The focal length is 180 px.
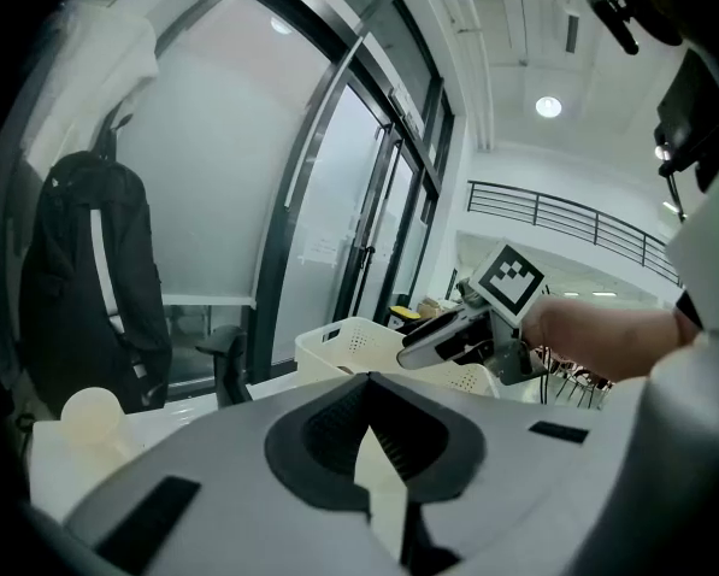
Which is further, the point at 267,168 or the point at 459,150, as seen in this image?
the point at 459,150

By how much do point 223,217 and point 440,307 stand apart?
2715mm

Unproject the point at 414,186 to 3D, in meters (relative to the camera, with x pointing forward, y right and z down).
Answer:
(2.094, 0.712, -1.320)

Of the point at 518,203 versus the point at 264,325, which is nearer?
the point at 264,325

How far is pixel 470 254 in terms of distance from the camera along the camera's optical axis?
4140 millimetres

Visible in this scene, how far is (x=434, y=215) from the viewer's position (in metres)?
2.905

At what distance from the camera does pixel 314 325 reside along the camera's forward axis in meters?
1.509

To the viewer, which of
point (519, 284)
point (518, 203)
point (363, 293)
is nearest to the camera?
point (519, 284)

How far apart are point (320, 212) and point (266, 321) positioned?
0.804 metres

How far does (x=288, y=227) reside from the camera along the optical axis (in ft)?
3.281

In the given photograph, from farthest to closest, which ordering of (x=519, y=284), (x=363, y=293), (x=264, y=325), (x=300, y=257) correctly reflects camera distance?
(x=363, y=293) → (x=300, y=257) → (x=264, y=325) → (x=519, y=284)

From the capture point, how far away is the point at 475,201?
346.9 cm

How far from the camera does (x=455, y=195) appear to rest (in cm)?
282.3

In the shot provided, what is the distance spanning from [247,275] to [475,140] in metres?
5.381

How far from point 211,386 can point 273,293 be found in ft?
2.533

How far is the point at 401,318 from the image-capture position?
7.486 feet

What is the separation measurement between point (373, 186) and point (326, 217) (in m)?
0.581

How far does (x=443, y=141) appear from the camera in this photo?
2.668m

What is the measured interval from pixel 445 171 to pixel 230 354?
3.789 metres

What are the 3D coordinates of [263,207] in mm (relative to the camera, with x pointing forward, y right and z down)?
(895, -540, -444)

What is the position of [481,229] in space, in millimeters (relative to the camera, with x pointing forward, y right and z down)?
(3377, 2642, -1268)

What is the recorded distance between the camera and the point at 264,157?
2.562 feet

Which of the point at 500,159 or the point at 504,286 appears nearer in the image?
the point at 504,286
